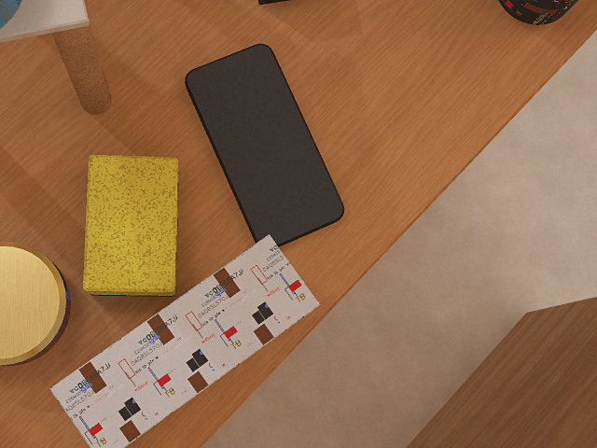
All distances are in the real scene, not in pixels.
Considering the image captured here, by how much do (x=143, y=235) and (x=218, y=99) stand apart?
0.407 ft

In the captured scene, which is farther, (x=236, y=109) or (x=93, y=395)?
(x=236, y=109)

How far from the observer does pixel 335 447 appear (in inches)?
60.24

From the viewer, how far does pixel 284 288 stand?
62.6 centimetres

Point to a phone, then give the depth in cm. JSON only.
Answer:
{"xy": [264, 146], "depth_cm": 71.9}

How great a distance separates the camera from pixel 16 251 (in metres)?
0.66

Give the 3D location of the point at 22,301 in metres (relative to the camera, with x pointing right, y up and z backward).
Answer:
(-0.189, -0.053, -0.655)

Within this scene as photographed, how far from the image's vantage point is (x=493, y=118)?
0.75 m

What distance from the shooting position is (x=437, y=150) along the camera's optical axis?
74.1 cm

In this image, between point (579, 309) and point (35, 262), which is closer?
point (35, 262)

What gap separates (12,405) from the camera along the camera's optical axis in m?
0.68

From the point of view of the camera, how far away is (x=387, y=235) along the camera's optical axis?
726mm

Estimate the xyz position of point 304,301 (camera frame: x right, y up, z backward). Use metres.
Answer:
(0.004, -0.051, -0.626)

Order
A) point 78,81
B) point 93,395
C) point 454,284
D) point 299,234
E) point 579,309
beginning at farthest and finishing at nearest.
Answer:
point 454,284 → point 579,309 → point 299,234 → point 78,81 → point 93,395

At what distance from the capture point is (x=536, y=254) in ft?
5.31

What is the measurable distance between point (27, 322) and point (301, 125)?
245 millimetres

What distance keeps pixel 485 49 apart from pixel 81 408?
412mm

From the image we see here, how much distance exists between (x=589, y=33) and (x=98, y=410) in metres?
0.48
